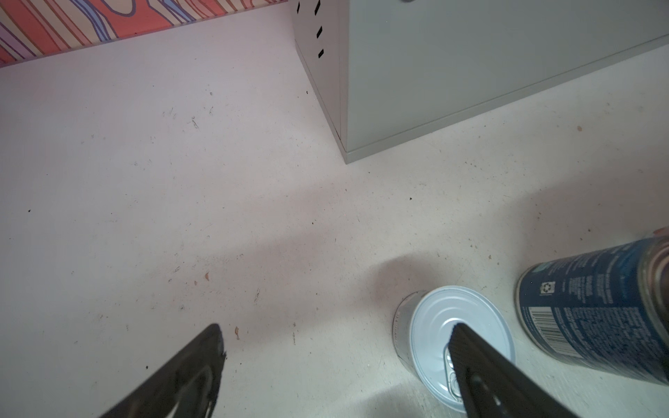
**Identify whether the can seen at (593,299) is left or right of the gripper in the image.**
Right.

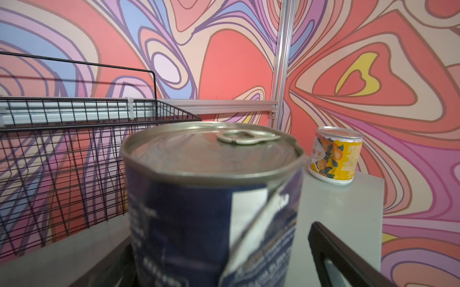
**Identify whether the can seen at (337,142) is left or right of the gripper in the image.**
Right.

